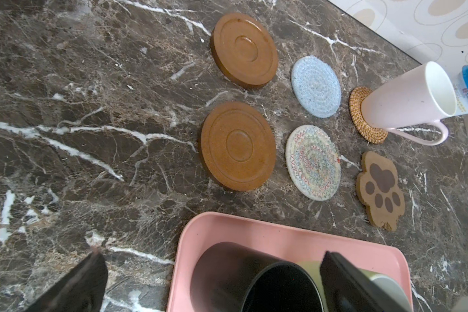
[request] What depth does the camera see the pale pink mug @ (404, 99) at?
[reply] Around 13.0 in
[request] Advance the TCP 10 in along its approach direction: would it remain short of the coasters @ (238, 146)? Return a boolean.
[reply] False
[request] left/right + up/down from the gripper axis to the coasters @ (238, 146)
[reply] Right: 1.2 in, down: 1.7 in
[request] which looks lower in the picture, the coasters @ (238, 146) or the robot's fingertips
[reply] The robot's fingertips
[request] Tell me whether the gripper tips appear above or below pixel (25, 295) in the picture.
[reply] Above
